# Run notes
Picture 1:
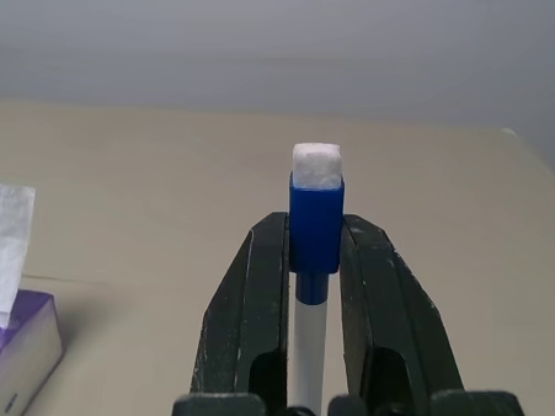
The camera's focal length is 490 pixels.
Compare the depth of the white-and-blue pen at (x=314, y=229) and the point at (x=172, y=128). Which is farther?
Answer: point at (x=172, y=128)
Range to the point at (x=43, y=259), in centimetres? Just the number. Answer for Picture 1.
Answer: 52.4
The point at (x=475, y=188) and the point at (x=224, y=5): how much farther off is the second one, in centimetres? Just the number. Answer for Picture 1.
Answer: 59.2
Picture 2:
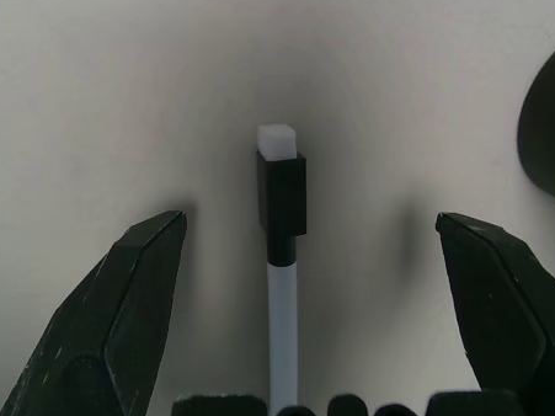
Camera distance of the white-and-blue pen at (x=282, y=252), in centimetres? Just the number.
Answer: 13.6
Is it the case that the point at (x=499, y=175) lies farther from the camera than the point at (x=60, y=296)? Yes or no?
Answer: Yes.
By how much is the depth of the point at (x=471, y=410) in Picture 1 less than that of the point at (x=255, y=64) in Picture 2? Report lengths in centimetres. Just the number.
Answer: 5.7
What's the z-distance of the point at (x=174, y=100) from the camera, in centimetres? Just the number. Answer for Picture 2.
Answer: 11.9
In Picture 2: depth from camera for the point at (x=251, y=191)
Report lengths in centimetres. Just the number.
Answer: 13.5
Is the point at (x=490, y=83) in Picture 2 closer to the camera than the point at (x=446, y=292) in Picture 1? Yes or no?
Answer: Yes.
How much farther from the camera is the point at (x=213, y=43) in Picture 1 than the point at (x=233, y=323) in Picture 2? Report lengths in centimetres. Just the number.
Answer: 121.8
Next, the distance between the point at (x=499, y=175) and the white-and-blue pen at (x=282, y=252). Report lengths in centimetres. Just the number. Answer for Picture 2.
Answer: 7.6
